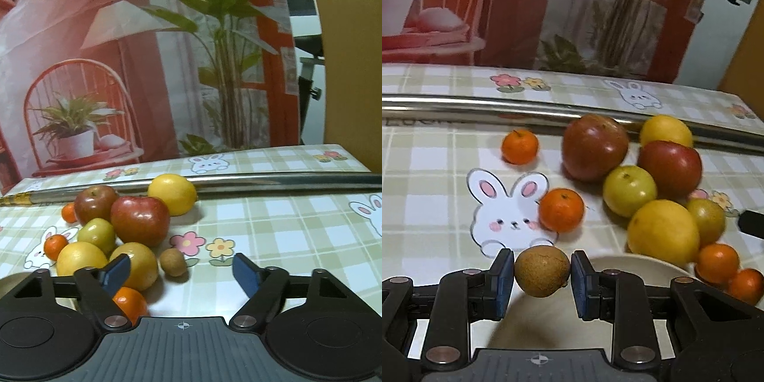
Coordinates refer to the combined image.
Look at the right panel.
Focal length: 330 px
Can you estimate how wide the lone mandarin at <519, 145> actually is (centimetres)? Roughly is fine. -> 4 centimetres
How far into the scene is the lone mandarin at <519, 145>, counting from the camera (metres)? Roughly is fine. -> 0.31 metres
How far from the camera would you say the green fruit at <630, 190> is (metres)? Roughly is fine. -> 0.27 metres
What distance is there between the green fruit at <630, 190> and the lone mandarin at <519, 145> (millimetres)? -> 108 millimetres
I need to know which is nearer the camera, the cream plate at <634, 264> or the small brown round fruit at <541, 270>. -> the small brown round fruit
